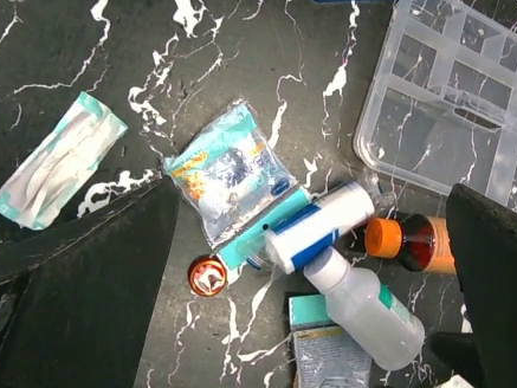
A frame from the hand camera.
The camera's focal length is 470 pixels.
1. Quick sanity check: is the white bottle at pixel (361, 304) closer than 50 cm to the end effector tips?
yes
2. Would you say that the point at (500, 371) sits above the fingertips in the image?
no
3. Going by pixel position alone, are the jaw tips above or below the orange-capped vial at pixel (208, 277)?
above
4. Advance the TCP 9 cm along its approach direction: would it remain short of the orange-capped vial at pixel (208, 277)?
no
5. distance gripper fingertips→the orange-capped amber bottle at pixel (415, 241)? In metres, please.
about 0.219 m
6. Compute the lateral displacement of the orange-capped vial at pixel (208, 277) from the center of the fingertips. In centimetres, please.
7.2 cm left
